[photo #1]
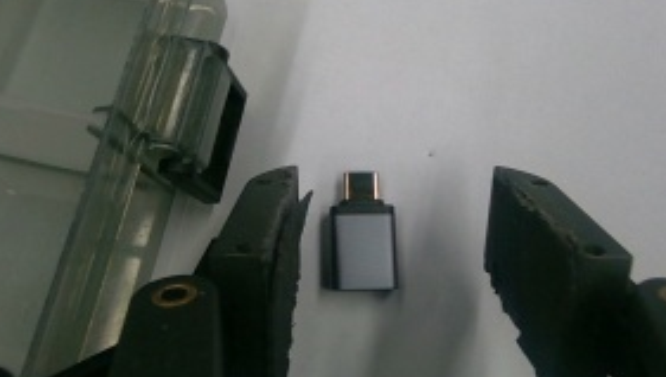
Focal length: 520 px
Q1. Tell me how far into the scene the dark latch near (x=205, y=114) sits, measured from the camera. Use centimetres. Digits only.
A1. 9.6

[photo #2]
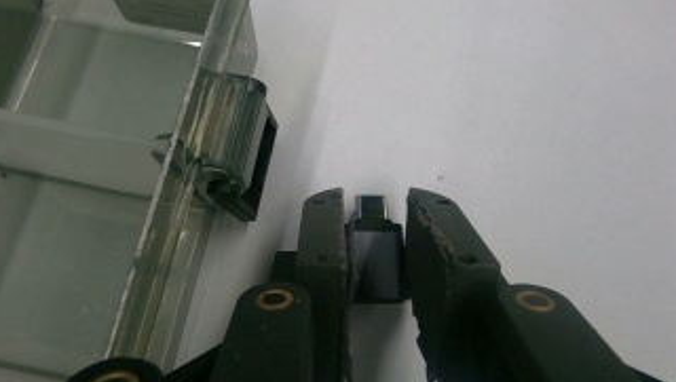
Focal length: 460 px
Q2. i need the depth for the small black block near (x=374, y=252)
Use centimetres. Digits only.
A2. 9.5

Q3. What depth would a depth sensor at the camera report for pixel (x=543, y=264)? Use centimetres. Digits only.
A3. 12.1

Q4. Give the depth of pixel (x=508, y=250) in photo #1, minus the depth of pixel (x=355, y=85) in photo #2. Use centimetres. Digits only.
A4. -4.6

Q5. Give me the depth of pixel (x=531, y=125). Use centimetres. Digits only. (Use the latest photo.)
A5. 13.2

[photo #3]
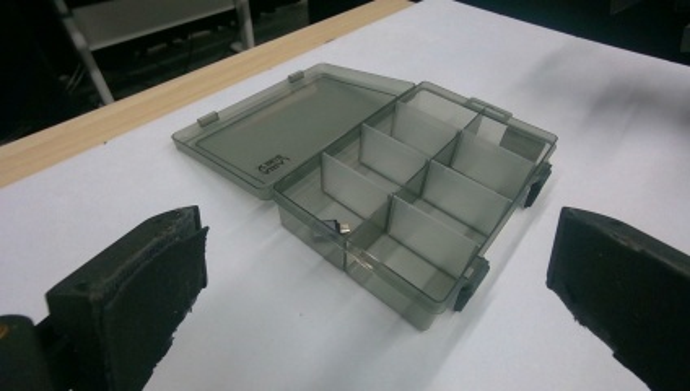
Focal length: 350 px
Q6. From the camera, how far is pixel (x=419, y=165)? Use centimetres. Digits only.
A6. 27.3

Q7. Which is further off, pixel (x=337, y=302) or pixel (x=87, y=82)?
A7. pixel (x=87, y=82)

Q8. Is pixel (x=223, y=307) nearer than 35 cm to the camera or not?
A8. yes

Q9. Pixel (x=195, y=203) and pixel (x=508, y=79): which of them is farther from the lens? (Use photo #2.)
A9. pixel (x=508, y=79)

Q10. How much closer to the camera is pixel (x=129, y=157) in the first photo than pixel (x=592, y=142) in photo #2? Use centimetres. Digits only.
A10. 4.5

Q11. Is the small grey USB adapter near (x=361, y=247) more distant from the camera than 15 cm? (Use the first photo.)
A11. no

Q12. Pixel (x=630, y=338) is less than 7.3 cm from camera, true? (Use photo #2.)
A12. no

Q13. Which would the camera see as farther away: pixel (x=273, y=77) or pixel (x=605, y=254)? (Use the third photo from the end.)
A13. pixel (x=273, y=77)

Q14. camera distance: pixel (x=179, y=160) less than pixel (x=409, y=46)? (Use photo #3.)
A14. yes

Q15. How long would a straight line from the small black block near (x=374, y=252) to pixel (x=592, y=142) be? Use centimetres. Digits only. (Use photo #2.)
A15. 8.0

